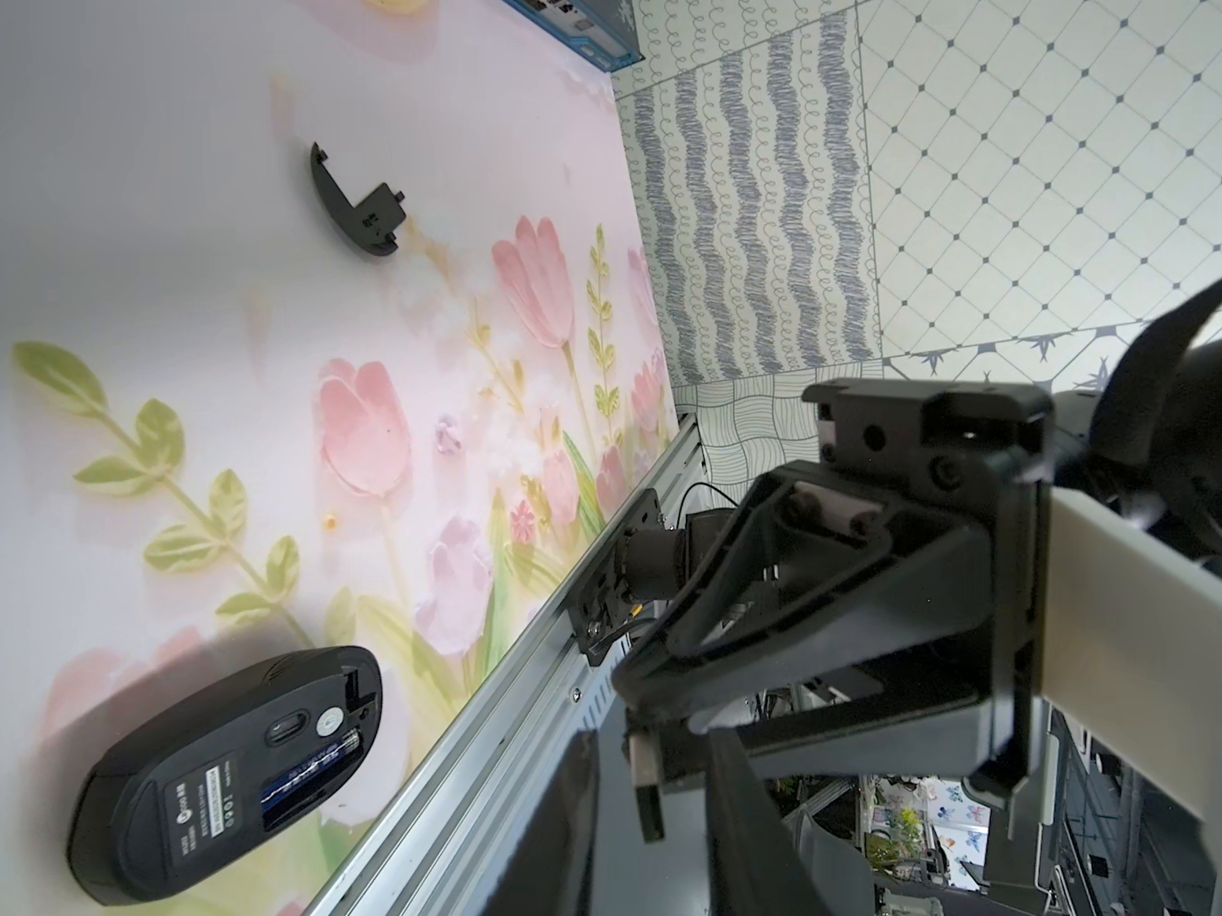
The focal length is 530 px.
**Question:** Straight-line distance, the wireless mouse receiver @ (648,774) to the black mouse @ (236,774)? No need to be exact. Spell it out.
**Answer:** seventeen centimetres

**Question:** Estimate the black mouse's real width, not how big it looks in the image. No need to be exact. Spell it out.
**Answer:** six centimetres

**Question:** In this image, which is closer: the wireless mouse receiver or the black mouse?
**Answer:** the wireless mouse receiver

